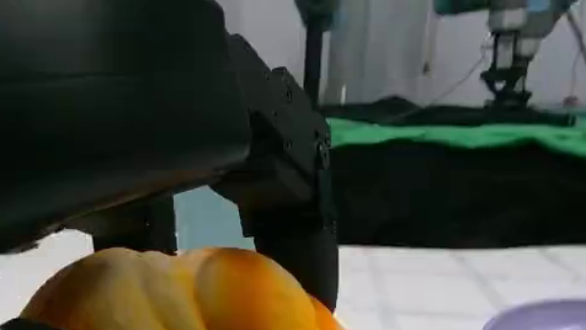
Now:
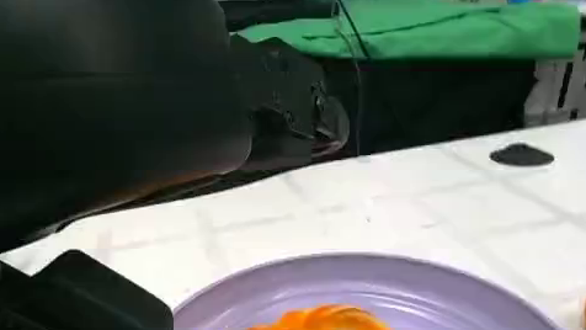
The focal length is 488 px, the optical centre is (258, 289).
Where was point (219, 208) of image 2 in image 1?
[480, 264]
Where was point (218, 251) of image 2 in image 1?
[495, 295]
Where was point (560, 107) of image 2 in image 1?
out of view
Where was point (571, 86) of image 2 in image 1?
out of view
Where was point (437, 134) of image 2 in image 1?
out of view
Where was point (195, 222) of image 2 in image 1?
[460, 269]
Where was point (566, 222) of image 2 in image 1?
out of view
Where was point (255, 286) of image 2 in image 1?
[571, 319]
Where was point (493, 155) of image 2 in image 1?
out of view
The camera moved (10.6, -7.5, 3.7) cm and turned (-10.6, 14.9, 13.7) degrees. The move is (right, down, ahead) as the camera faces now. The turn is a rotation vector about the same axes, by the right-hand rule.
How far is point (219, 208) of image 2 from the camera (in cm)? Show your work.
In image 1: (480, 264)
Lens distortion: small
With the camera's turn undone = (480, 264) rotated by (10.6, -14.9, -13.7) degrees = (324, 142)
Disparity in x = 324 − 219 = 105 px
Pixels from centre = 324 − 258 = 66 px
Depth = (focal length × move right − pixels from centre × move ahead) / disparity = (488 × 10.6 − 66 × 3.7) / 105 = (5172.8 − 244.2) / 105 = 4928.6 / 105 = 46.9 cm
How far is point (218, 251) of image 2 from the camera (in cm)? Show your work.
In image 1: (495, 295)
Lens distortion: small
With the camera's turn undone = (495, 295) rotated by (10.6, -14.9, -13.7) degrees = (342, 169)
Disparity in x = 342 − 218 = 124 px
Pixels from centre = 342 − 258 = 84 px
Depth = (focal length × move right − pixels from centre × move ahead) / disparity = (488 × 10.6 − 84 × 3.7) / 124 = (5172.8 − 310.8) / 124 = 4862 / 124 = 39.2 cm
